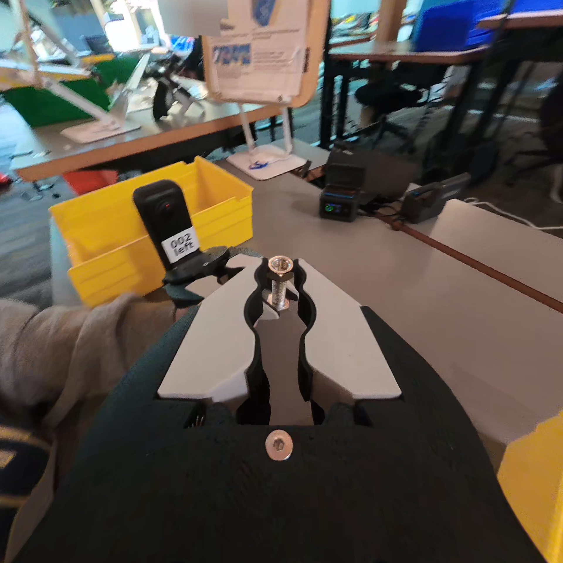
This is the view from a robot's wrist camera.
From the lens, the point at (x=90, y=134) is about 65 centimeters away.
From the lens, the point at (x=20, y=123) is about 401 centimeters away.
From the lens, the point at (x=80, y=276) is about 30 centimeters away.
From the lens, the point at (x=215, y=503) is about 4 centimeters away.
From the lens, the point at (x=78, y=28) is about 390 centimeters away.
From the lens, the point at (x=265, y=23) is about 51 centimeters away.
